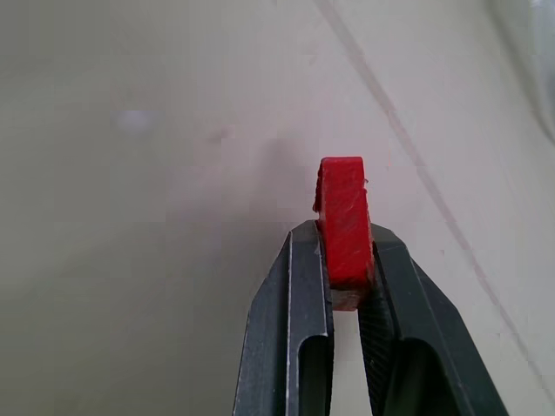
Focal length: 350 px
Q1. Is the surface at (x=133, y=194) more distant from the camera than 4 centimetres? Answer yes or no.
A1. yes

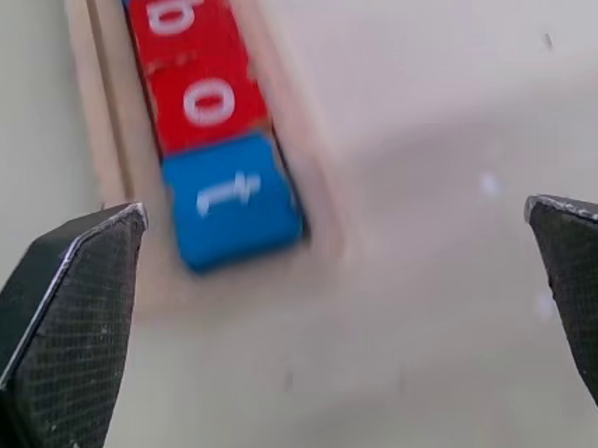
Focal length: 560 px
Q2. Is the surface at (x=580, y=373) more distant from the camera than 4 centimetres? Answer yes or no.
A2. yes

